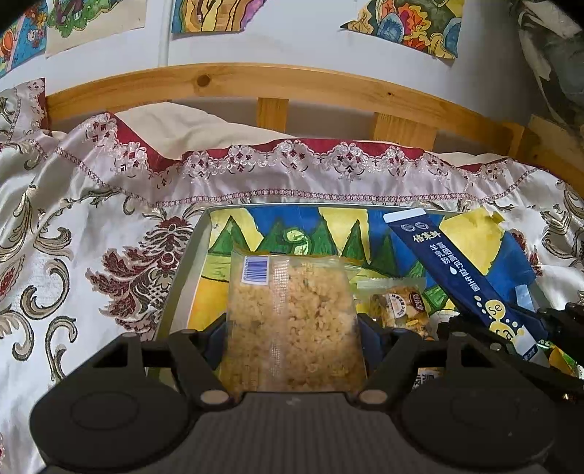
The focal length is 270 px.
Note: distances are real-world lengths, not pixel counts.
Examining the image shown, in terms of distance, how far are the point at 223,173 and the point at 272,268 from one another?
8.74 inches

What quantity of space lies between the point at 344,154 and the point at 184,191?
0.21 metres

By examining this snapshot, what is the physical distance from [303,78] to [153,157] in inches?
9.29

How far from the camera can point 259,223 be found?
0.28m

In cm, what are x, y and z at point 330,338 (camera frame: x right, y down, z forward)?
(1.7, 4.1, 12.6)

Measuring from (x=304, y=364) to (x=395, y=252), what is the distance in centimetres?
19.1

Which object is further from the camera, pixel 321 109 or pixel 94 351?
pixel 321 109

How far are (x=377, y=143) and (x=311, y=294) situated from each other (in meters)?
0.25

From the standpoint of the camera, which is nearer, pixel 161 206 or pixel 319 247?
pixel 319 247

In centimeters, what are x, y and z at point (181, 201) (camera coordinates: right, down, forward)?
(-15.1, -7.0, 33.6)

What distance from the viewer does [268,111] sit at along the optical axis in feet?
1.18

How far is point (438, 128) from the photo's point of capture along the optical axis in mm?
382

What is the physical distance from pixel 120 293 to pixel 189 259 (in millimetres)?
81

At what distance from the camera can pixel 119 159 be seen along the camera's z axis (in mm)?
255

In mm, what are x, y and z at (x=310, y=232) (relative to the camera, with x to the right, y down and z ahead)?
(17, -21, 280)

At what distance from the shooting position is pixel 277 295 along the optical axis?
0.468 feet

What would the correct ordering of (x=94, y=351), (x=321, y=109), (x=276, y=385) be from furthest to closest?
(x=321, y=109)
(x=94, y=351)
(x=276, y=385)

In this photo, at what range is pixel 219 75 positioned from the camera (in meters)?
0.32

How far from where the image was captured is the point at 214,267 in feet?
0.83

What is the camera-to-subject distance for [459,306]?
14.7 cm

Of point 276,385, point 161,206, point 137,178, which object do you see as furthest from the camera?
point 161,206

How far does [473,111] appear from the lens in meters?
0.36

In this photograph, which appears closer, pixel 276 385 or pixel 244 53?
pixel 276 385
